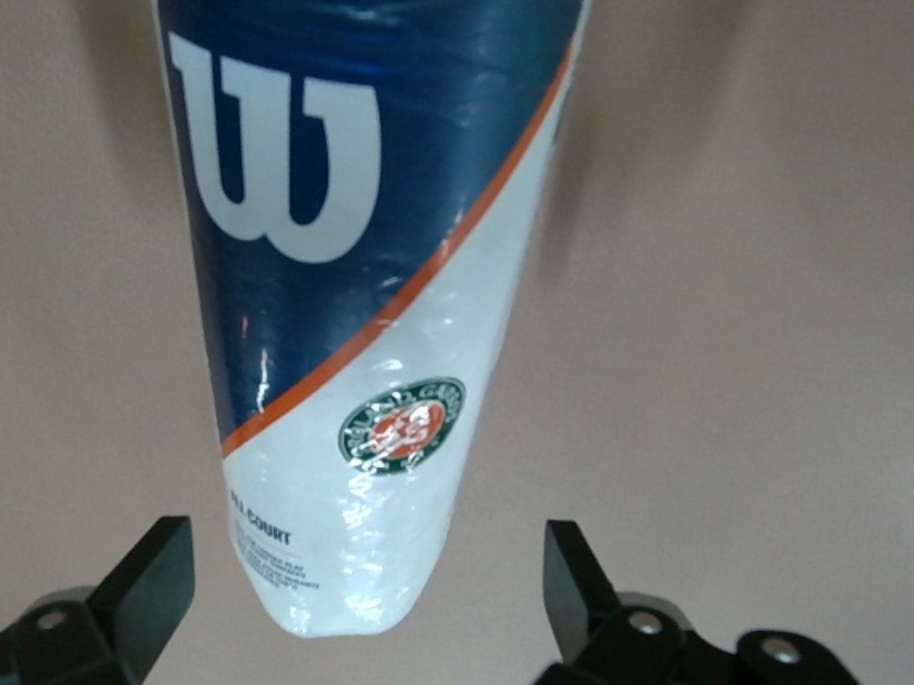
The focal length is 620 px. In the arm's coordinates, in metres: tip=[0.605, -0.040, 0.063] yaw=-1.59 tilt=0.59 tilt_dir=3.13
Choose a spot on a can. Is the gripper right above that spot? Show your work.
Can: pixel (367, 80)
Where the gripper would land: (367, 555)
Offset right in the picture: about 0.009 m
Offset up in the picture: about 0.125 m
Picture right, in the arm's axes = (cos(yaw), sin(yaw)) = (cos(-1.59), sin(-1.59)) = (-0.019, -1.000)
Picture up, in the arm's axes = (-sin(yaw), cos(yaw)) = (1.000, -0.019)
Move = offset right * picture right + offset up * picture up = 0.009 * (-0.019, -1.000) + 0.125 * (1.000, -0.019) = (0.125, -0.011) m
Target = tip + move = (0.605, -0.040) + (0.125, -0.011) = (0.730, -0.051) m
Distance to move = sqrt(0.125^2 + (-0.011)^2) = 0.125 m
Lined up (within 0.02 m)? 0.125 >= 0.02, so no
